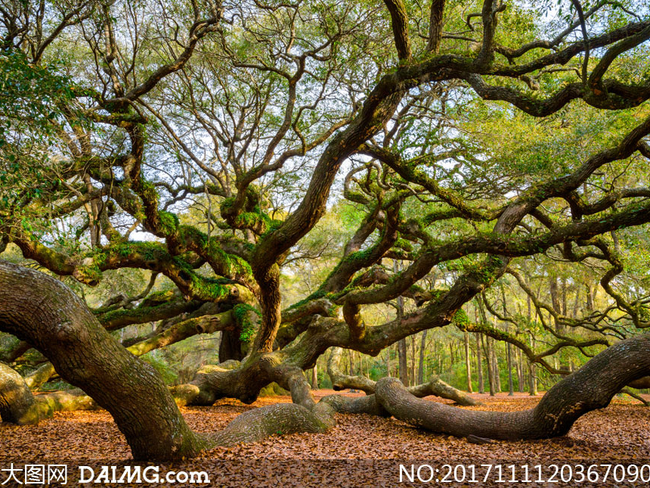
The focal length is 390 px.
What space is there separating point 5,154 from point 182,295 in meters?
8.17

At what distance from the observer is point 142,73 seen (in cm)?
968

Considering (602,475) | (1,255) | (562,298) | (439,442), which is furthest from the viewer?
(562,298)

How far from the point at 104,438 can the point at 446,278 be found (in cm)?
1104

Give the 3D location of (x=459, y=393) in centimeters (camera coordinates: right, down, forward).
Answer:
(335, 372, 966)

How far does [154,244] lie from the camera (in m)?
9.67

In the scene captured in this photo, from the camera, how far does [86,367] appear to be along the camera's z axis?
3036mm

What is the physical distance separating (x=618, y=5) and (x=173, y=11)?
7609 mm

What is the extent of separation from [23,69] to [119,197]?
4897mm

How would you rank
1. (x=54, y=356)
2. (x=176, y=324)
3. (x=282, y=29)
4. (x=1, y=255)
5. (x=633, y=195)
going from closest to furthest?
(x=54, y=356)
(x=633, y=195)
(x=282, y=29)
(x=176, y=324)
(x=1, y=255)

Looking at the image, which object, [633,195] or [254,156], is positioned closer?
[633,195]

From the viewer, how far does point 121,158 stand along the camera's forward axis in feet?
24.5

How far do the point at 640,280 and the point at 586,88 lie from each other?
7.32m

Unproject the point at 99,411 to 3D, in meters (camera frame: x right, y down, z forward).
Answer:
(-4.40, 3.27, 7.56)

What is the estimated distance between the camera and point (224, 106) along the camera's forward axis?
10.6m

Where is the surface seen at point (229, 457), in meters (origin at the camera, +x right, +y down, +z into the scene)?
(-0.98, 2.18, 3.96)

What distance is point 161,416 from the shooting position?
134 inches

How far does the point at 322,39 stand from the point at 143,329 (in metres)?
24.8

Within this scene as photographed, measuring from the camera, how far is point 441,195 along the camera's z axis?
6976 millimetres

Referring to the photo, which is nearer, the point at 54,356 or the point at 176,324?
the point at 54,356

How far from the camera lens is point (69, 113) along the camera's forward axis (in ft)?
14.1

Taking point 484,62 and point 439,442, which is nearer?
point 484,62

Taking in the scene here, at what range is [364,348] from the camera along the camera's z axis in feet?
27.3
